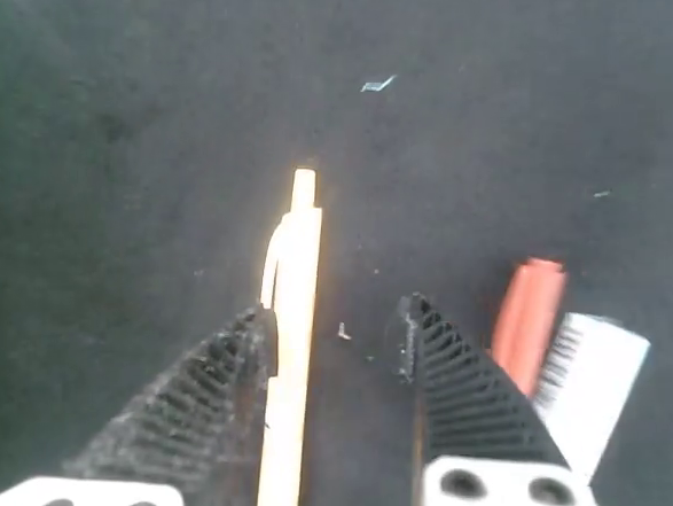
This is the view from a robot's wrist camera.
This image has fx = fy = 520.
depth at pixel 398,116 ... 5.9 in
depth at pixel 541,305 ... 6.1 in
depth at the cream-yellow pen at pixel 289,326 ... 5.3 in
